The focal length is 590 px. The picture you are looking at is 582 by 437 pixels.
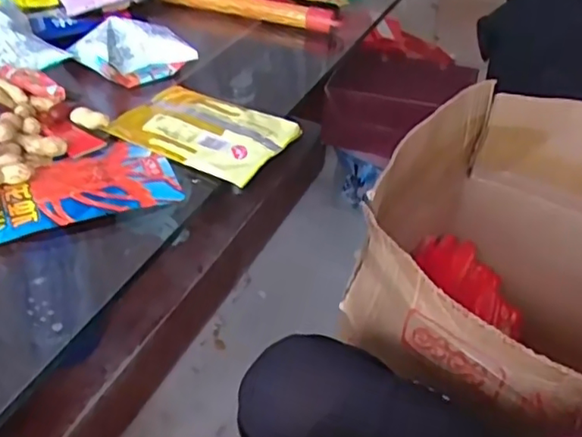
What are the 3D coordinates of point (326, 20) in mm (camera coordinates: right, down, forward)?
(41, -224, 666)

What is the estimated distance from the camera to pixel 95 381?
2.375ft

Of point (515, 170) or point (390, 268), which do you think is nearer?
point (390, 268)

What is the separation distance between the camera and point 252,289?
3.211ft

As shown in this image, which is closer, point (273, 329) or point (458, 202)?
point (458, 202)

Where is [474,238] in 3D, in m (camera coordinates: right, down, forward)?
(0.265, 0.029, 0.849)

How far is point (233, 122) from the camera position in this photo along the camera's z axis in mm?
531

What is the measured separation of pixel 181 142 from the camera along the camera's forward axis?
509 millimetres

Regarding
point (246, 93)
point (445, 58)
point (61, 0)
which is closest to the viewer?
point (61, 0)

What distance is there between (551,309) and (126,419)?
23.70 inches

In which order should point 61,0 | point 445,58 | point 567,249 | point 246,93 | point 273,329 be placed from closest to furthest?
point 61,0 < point 567,249 < point 246,93 < point 273,329 < point 445,58

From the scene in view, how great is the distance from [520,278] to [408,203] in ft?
0.712

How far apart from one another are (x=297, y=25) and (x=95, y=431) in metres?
0.550

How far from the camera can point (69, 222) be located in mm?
429

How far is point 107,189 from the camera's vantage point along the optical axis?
0.452 meters

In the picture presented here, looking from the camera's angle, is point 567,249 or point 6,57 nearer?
point 6,57

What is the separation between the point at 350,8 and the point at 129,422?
2.061 ft

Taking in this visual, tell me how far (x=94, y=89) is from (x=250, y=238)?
0.409 metres

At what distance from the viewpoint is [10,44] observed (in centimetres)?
54.9

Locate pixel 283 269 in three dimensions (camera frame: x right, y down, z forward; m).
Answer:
(-0.013, 0.087, 0.994)

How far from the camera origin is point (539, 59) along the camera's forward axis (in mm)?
758

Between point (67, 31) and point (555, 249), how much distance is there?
2.182 feet

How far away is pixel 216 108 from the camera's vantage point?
54.5cm
